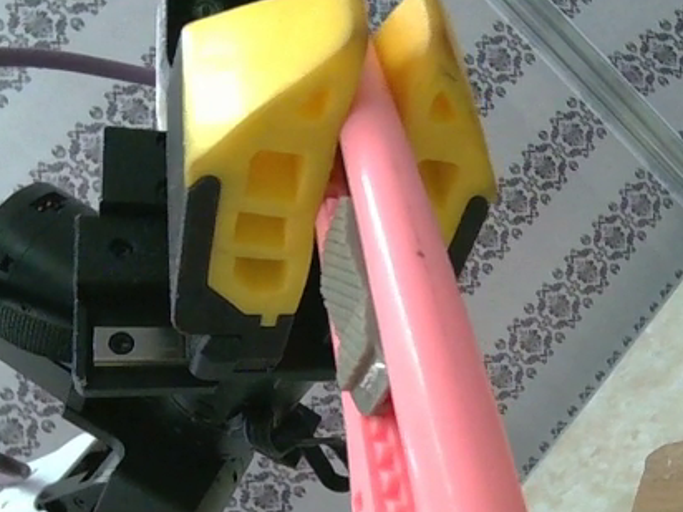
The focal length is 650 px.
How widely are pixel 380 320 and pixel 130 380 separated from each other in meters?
0.098

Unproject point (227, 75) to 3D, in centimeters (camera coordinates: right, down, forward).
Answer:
(-1.9, -3.0, 11.4)

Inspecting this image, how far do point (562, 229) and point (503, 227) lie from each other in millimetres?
83

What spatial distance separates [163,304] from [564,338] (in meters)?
0.749

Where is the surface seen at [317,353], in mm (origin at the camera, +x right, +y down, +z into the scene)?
(-6, 25, 165)

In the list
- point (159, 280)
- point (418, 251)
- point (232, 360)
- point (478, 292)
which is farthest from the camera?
point (478, 292)

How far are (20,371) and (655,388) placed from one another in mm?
613

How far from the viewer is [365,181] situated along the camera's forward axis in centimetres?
10.2

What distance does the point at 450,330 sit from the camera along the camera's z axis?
0.084 metres

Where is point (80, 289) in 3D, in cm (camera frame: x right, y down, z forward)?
(-6.4, 0.8, 16.0)

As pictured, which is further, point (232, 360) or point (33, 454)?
point (33, 454)

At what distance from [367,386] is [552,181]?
809mm

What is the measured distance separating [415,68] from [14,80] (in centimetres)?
74.8

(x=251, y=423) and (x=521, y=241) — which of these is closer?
(x=251, y=423)

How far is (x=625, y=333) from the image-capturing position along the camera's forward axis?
0.848 metres

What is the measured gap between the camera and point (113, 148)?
0.564ft

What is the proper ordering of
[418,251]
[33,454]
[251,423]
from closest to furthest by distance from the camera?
1. [418,251]
2. [251,423]
3. [33,454]

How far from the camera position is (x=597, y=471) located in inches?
24.79

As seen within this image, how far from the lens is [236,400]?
0.675 feet

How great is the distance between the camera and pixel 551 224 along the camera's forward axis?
0.842 m

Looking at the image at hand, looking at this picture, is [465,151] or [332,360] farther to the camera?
[332,360]

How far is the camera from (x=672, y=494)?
30.4 centimetres

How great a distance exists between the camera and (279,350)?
0.474ft
